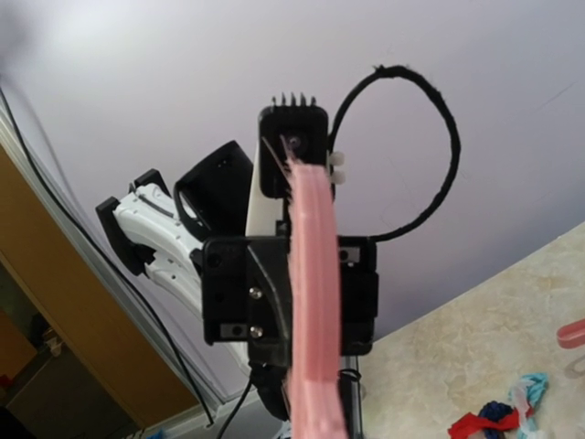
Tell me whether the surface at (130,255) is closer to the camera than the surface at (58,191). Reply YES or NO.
YES

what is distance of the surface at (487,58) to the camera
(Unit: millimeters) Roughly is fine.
627 mm

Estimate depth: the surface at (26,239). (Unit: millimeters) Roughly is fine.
1202 mm

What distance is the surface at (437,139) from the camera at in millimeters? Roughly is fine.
672 mm

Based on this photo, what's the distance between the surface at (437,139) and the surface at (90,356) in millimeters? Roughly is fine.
1184 mm

